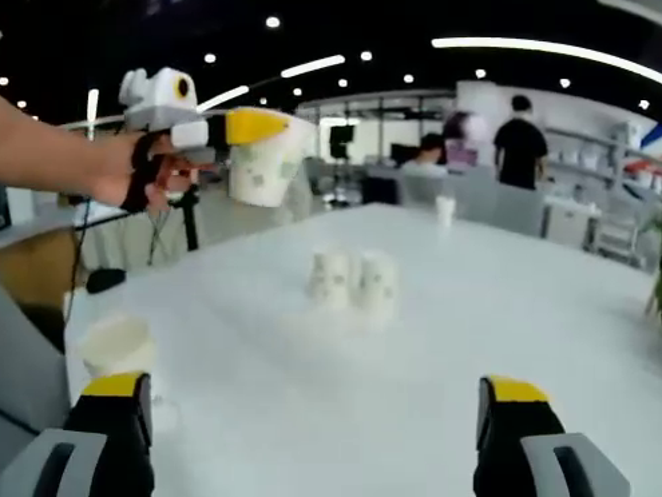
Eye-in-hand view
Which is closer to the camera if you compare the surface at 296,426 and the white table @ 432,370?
the surface at 296,426
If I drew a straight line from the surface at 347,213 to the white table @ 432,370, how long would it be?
81.3 centimeters
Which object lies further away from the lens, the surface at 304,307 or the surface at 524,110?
the surface at 524,110
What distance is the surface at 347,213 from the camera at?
105.8 centimeters
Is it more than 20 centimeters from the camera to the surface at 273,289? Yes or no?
yes
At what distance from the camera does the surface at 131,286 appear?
46.1 centimeters
